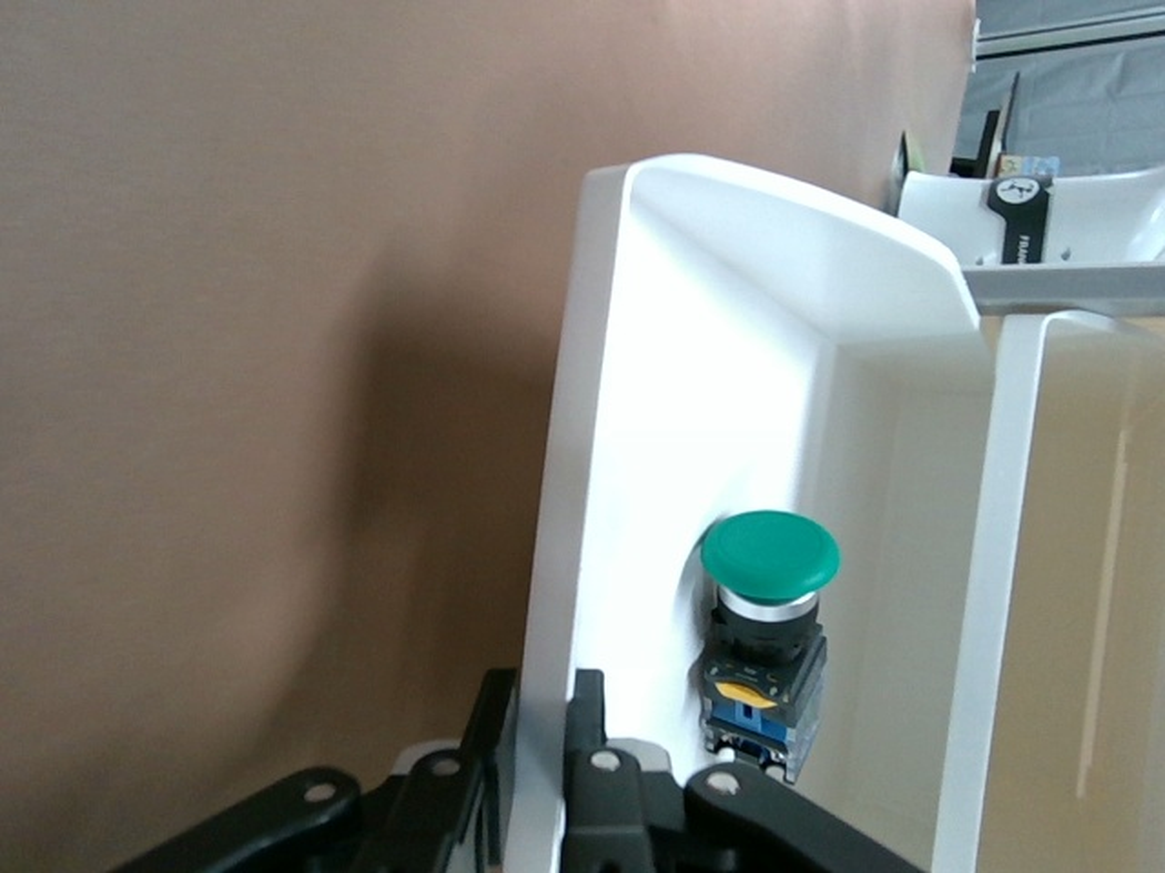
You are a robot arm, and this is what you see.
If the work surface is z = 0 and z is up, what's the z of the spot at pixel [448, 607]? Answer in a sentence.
The spot at pixel [448, 607] is 0.0 cm above the work surface.
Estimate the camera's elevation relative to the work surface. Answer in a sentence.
The lens's height over the work surface is 15.6 cm.
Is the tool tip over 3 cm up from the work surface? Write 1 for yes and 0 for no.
1
